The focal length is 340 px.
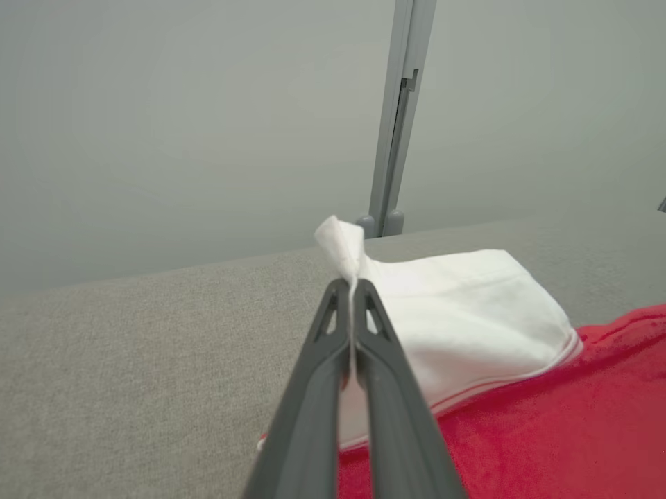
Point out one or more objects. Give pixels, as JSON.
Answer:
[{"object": "white cloth", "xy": [463, 319]}]

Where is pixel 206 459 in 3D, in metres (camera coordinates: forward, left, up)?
(0.184, 0.066, -0.110)

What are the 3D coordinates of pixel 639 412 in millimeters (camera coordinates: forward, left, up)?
(198, -192, -103)

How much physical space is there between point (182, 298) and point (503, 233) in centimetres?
34.7

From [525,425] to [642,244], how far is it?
0.367 m

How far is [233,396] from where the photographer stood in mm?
214

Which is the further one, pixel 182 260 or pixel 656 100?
pixel 656 100

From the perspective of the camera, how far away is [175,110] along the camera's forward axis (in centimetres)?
45.4

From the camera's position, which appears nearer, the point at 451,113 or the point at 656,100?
the point at 451,113

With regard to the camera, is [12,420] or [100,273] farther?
[100,273]

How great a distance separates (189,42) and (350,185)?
31.2 centimetres

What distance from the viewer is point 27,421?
202 millimetres

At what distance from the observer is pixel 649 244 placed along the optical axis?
15.79 inches

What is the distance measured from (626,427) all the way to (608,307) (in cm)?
12.9

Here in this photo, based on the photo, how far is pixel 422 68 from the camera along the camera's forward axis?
0.518 m

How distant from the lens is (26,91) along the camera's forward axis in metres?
0.394

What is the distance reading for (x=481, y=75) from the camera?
1.806ft

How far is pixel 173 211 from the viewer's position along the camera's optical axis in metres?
0.535
